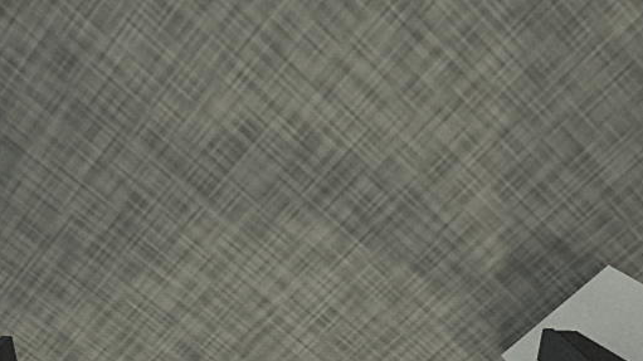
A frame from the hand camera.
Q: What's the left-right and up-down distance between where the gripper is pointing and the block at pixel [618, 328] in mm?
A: right 70, then up 3
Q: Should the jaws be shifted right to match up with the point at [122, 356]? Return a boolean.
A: False
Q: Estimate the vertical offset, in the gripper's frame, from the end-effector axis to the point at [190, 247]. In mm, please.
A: up 14
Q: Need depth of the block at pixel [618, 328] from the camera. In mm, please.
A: 93
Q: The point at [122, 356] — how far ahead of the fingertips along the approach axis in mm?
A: 22
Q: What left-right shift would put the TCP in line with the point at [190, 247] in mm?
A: left 21
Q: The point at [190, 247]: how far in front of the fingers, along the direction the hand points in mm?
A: 22
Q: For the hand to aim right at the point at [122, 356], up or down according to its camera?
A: down
